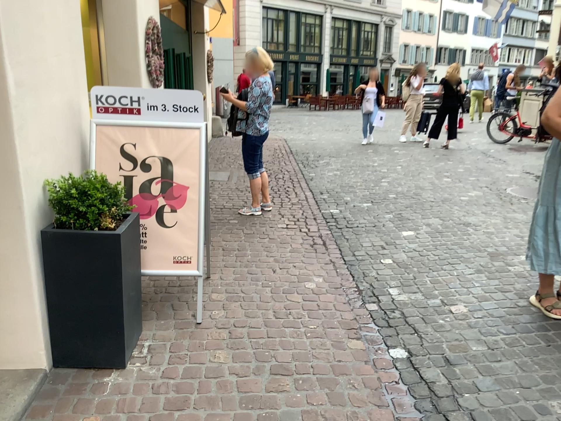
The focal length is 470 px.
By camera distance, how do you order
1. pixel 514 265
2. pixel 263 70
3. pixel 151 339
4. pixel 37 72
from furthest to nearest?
pixel 263 70, pixel 514 265, pixel 151 339, pixel 37 72

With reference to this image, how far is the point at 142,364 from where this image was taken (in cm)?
233

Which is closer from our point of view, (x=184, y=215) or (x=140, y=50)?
(x=184, y=215)

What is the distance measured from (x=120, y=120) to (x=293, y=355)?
1638 millimetres

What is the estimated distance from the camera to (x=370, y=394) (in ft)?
7.20

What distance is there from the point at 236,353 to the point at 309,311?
66cm

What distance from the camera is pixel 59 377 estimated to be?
2.20 meters

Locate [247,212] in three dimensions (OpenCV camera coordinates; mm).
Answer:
(-299, 21, 4945)

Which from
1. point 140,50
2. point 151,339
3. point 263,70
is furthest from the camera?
point 263,70

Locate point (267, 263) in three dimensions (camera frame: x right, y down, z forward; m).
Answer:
(-0.07, 0.41, 3.69)

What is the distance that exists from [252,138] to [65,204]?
2779mm

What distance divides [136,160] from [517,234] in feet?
11.2

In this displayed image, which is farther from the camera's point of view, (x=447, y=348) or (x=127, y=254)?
(x=447, y=348)

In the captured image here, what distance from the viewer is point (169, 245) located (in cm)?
272

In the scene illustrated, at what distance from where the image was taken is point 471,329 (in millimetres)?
2723

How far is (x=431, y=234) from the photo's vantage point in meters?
4.32

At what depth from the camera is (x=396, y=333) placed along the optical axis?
8.91 ft

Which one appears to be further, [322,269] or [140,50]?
[140,50]

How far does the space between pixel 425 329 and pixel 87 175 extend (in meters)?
2.06

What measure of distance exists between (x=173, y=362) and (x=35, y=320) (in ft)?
2.22

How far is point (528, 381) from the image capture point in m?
2.27

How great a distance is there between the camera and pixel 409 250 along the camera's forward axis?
3.97 metres

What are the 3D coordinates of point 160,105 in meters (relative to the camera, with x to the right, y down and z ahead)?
(-0.67, -0.61, 2.70)
